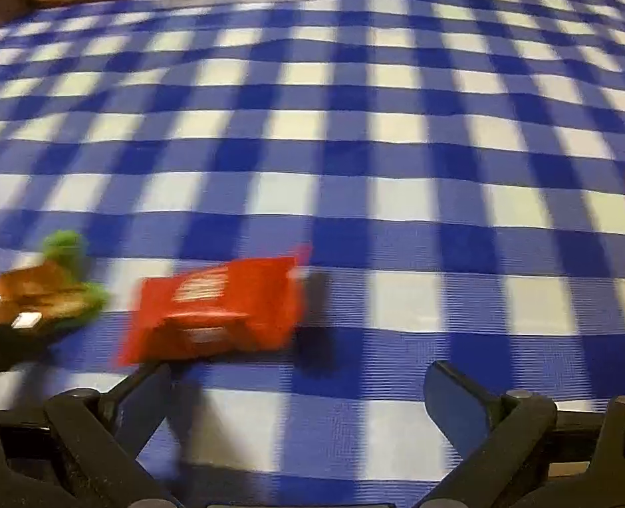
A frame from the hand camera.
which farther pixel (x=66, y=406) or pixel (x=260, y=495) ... pixel (x=260, y=495)
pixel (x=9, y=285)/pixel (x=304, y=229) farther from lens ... pixel (x=304, y=229)
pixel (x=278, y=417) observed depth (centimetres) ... 15.7
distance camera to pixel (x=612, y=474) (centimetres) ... 6.0
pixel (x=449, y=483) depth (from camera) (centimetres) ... 6.4
